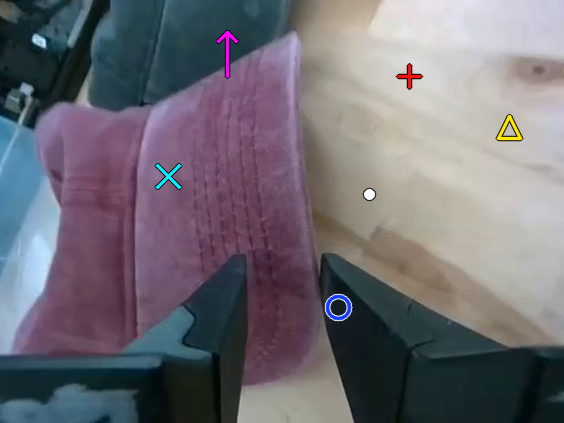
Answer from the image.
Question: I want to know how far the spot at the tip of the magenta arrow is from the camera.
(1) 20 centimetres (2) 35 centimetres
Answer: 1

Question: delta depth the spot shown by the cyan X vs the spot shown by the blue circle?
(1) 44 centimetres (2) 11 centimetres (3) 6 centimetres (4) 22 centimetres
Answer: 3

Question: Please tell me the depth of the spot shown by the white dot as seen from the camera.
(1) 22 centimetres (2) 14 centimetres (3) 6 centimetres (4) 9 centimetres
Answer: 2

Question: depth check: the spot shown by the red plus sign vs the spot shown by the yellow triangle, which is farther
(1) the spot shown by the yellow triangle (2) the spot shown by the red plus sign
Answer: 2

